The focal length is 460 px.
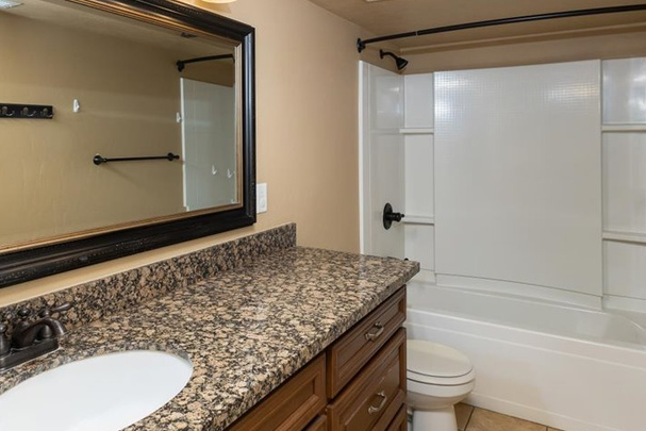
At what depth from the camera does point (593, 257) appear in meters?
3.10

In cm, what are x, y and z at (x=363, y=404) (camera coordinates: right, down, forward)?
(12, 61, 158)

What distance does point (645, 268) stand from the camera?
3.09 meters

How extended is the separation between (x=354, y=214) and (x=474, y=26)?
1.25 metres

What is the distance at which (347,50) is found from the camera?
2636mm

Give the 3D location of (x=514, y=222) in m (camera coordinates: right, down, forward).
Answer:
(1.30, 0.03, 3.28)

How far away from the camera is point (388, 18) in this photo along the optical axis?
2.61 m

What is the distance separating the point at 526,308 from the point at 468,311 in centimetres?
36

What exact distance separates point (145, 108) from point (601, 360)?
2.43 metres

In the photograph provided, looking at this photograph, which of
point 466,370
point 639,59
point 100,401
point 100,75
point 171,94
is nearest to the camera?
point 100,401

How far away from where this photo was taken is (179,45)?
1524 mm

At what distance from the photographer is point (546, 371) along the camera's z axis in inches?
102

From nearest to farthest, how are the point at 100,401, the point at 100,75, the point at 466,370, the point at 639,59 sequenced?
the point at 100,401 < the point at 100,75 < the point at 466,370 < the point at 639,59

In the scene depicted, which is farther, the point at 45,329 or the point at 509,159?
the point at 509,159

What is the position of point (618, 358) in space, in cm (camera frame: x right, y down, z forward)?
(142, 67, 242)

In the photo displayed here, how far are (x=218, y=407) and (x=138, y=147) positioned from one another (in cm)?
90

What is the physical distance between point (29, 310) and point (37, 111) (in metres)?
0.51

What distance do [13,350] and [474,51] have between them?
10.8 ft

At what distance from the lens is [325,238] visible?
2490mm

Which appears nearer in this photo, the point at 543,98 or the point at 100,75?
the point at 100,75

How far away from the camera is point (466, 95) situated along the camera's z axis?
3.28 meters

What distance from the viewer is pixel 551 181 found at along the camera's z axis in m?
3.15
